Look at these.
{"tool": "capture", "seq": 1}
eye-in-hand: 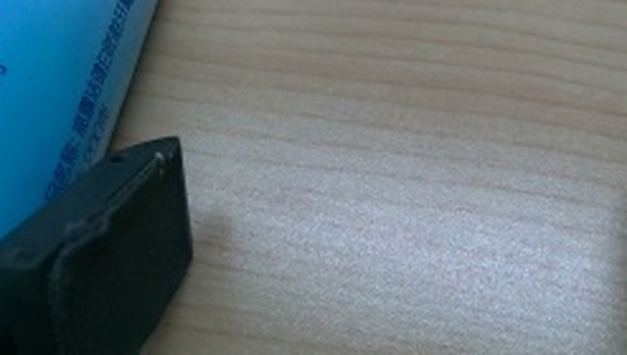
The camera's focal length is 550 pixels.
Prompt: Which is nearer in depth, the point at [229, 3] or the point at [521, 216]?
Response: the point at [521, 216]

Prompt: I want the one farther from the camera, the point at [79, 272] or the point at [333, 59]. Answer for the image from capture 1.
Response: the point at [333, 59]

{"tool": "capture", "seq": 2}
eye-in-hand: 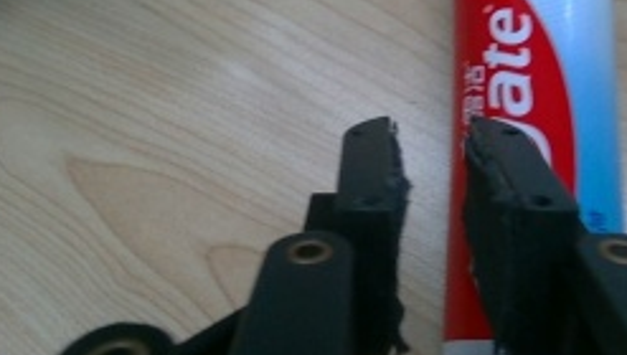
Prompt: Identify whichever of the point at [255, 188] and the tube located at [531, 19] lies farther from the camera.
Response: the point at [255, 188]

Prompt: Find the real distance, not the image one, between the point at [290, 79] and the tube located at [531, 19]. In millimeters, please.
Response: ~76 mm

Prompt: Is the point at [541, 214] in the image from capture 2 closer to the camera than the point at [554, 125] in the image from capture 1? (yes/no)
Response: yes

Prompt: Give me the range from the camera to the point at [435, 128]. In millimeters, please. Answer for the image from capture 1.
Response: ~113 mm

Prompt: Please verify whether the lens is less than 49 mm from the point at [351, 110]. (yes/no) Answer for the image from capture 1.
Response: no

